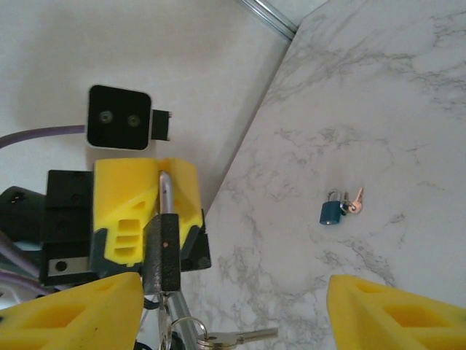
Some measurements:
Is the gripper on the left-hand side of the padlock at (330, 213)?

Yes

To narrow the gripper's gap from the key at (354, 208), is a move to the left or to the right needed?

Right

